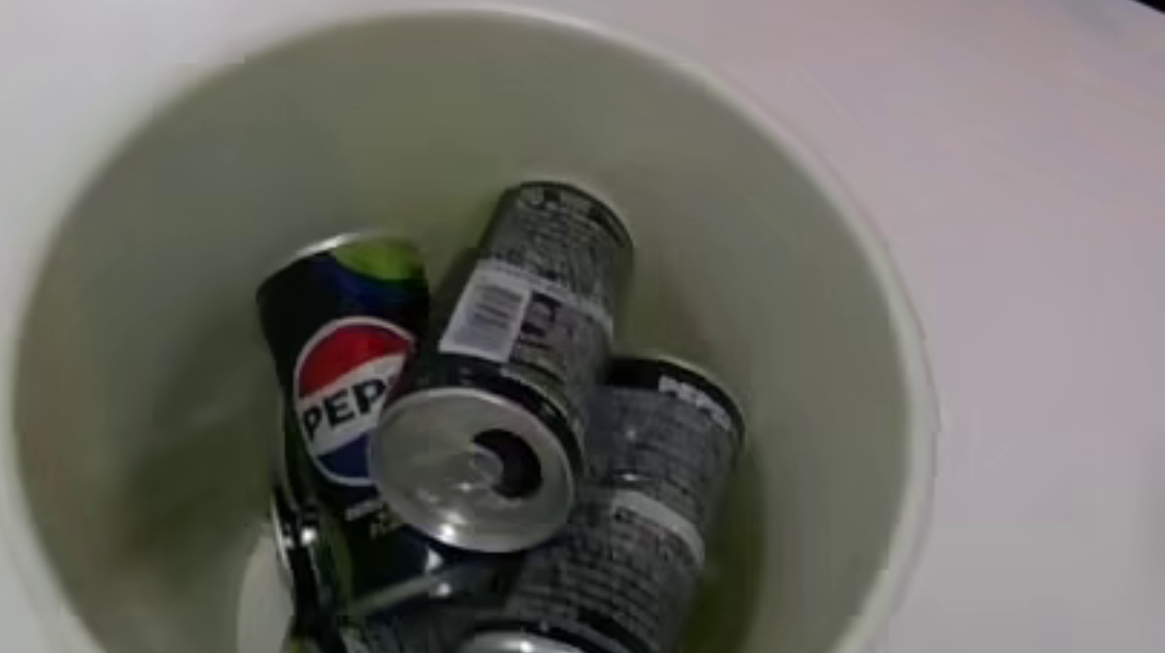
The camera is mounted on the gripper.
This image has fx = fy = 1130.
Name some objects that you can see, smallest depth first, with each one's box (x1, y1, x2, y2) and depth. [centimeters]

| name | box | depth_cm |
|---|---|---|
| black soda can | [371, 181, 633, 552] | 27.6 |
| black soda can | [256, 233, 466, 616] | 32.4 |
| black soda can | [270, 483, 342, 630] | 33.7 |

